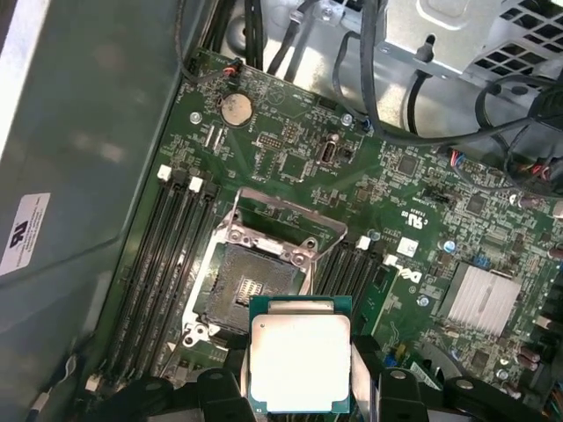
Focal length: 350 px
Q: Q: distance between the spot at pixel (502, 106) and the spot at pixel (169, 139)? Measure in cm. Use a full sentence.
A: The distance from the spot at pixel (502, 106) to the spot at pixel (169, 139) is 24.5 cm.
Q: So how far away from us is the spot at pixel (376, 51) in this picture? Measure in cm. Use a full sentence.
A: The spot at pixel (376, 51) is at a depth of 24.8 cm.
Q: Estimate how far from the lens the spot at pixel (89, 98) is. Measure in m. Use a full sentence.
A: The spot at pixel (89, 98) appears at a camera distance of 0.130 m.
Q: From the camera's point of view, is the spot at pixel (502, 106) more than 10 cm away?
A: yes
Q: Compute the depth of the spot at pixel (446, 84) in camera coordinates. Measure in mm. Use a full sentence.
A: The camera sees the spot at pixel (446, 84) at a depth of 254 mm.
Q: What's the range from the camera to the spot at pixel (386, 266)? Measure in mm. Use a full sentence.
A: Along the camera's viewing axis, the spot at pixel (386, 266) is 232 mm out.
